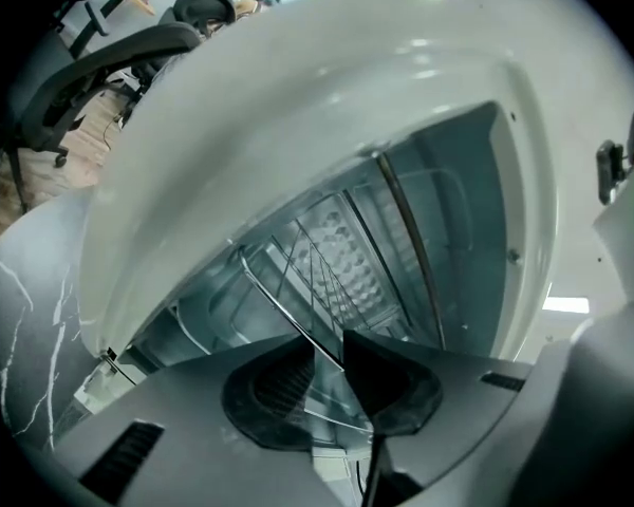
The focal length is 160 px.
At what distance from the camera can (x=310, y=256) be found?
288 mm

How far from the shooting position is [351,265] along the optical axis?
297 millimetres

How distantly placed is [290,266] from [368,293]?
0.171m

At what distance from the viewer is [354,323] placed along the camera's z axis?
348mm

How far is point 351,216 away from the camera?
0.872ft

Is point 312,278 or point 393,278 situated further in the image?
point 312,278

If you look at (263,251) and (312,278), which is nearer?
(263,251)

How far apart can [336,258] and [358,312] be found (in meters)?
0.143

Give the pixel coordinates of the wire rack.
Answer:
(302,266)

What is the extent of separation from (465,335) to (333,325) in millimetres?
267

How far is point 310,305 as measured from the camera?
0.989ft

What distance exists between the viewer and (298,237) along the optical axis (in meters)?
0.275

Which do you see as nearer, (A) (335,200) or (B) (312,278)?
(A) (335,200)

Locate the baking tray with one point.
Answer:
[295,320]

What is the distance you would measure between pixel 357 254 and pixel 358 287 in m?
0.075

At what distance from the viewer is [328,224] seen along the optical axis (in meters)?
0.270

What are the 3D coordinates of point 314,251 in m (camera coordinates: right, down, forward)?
(-0.005, -0.003, 0.286)

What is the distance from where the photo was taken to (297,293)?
0.288 metres

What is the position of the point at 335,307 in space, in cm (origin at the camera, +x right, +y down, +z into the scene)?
(3.9, 11.7, 33.0)
